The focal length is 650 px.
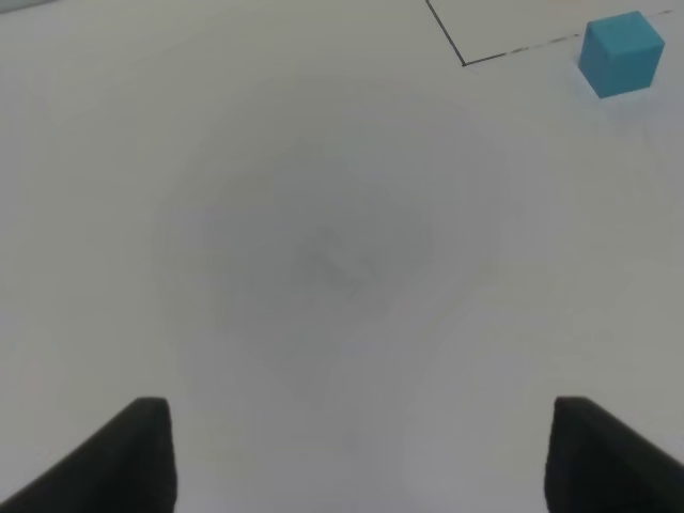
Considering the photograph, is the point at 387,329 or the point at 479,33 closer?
the point at 387,329

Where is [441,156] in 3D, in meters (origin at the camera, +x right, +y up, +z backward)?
(0.061, 0.068, -0.424)

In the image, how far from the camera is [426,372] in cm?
33.3

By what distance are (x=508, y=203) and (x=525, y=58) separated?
0.141 metres

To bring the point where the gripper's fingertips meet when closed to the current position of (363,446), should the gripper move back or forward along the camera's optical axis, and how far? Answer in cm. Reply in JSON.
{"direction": "forward", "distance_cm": 18.8}

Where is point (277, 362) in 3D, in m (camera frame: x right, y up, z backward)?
(-0.037, -0.054, -0.342)

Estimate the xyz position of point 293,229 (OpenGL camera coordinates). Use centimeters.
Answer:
(-3.3, 1.9, -39.7)

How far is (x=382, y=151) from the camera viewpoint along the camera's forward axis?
43.2 cm

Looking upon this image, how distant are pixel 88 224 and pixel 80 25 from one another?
0.721 feet

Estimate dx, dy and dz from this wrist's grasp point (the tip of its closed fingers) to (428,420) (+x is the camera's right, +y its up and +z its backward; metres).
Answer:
(0.036, -0.048, -0.194)

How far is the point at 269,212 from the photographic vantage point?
0.407 meters

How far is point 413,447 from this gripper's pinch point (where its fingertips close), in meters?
0.197

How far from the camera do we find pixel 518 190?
0.402 meters

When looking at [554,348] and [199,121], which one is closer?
[554,348]

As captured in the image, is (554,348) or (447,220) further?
(447,220)

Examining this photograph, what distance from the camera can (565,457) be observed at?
0.108 meters

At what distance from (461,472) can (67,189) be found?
30.6 centimetres

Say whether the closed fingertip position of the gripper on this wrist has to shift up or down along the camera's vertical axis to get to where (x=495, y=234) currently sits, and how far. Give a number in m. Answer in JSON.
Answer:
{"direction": "up", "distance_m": 0.045}

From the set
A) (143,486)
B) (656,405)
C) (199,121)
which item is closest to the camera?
(143,486)

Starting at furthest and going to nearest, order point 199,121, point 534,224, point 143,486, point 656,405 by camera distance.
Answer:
point 199,121 > point 534,224 > point 656,405 > point 143,486

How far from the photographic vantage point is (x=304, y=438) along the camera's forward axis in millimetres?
316

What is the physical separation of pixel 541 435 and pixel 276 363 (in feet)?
0.448

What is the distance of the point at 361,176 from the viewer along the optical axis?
1.374 ft

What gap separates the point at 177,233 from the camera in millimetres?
402

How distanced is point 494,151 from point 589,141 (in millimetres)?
61

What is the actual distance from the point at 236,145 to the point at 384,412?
219mm

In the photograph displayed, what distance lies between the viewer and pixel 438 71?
0.475 m
